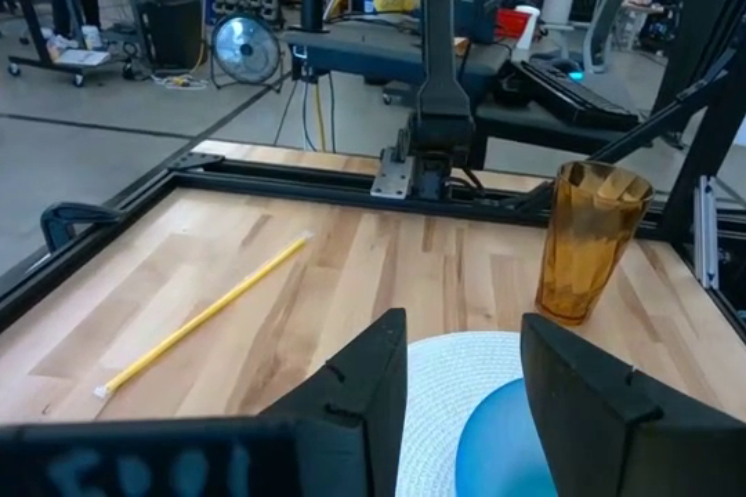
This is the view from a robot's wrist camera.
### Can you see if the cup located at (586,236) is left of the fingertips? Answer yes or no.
No

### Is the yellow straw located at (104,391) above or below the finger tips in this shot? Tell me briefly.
In the shot, the yellow straw located at (104,391) is below the finger tips.

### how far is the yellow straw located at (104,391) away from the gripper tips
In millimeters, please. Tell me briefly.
Close to 372 mm.

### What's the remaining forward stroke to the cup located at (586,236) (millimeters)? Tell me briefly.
Around 306 mm to go.

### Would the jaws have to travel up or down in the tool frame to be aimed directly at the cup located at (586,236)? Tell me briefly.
Go down.

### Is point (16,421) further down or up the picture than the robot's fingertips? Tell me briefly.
Point (16,421) is further down in the picture.

